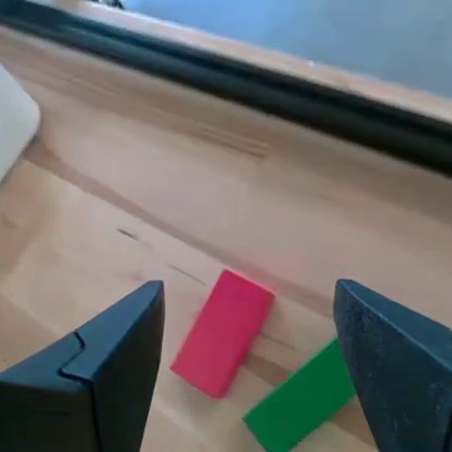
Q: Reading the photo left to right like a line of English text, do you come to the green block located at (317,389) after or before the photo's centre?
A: After.
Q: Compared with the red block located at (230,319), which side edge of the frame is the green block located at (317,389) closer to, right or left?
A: Right.
